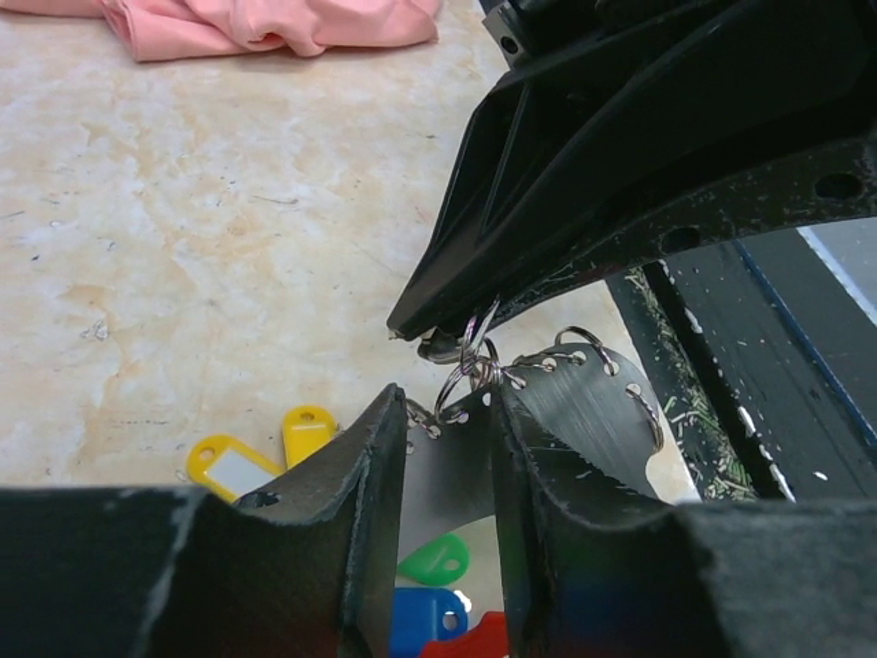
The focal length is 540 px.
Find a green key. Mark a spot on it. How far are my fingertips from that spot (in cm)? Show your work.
Where the fingertips would meet: at (448, 398), depth: about 14.9 cm
Green key: at (440, 562), depth: about 20.0 cm
Forward = object depth - fingertip depth = 20.0 - 14.9 = 5.1 cm
Right of the fingertips: about -0.3 cm
Down from the fingertips: about 6.8 cm
Straight-line distance = sqrt(forward^2 + right^2 + down^2) = sqrt(5.1^2 + (-0.3)^2 + 6.8^2) = 8.5 cm
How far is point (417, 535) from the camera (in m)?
0.157
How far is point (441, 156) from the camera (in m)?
0.370
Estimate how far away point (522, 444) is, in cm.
10.0
